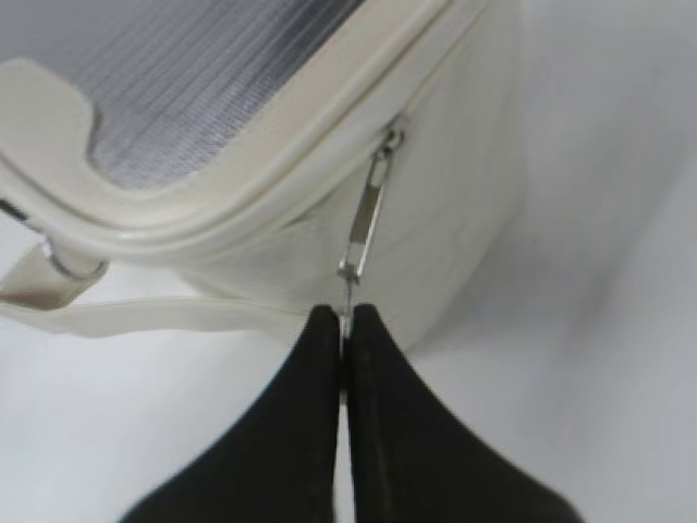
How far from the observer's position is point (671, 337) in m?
0.213

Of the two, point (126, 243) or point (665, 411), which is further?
point (665, 411)

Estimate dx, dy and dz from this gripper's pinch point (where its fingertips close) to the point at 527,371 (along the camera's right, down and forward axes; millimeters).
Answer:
(75, 29, 104)

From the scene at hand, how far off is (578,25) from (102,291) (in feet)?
0.989

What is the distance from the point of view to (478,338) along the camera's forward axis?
236 millimetres

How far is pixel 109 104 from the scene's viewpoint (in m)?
0.124

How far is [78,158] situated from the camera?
12.0 centimetres

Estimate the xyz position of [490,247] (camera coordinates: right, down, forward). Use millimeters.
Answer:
(65, 3, 249)

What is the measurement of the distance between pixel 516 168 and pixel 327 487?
0.212 metres

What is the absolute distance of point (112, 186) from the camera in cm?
11.3

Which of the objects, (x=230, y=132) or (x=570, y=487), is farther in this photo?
(x=570, y=487)

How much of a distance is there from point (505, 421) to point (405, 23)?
0.173 m

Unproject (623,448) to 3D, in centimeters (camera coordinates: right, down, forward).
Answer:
(10.4, 7.9, 20.5)

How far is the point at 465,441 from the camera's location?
71 millimetres

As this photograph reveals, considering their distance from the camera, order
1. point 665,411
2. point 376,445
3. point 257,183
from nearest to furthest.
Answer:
point 376,445 < point 257,183 < point 665,411

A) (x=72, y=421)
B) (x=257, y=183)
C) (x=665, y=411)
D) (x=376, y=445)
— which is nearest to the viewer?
(x=376, y=445)

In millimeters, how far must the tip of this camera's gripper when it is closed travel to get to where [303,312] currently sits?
52

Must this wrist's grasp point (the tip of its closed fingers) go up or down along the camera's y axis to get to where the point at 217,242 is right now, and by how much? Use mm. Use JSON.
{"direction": "up", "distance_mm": 25}

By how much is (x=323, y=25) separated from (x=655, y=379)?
18.6cm

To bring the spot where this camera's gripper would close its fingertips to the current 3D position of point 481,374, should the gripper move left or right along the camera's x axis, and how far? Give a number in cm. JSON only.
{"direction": "right", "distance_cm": 5.8}

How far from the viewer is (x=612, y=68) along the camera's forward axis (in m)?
0.259

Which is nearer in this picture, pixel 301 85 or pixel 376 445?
pixel 376 445

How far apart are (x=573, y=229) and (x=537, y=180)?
0.096ft

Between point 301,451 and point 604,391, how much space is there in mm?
183

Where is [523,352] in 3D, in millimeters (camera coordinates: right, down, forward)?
(73, 47, 228)

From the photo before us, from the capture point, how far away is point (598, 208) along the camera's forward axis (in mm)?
239

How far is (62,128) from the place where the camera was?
12.5 cm
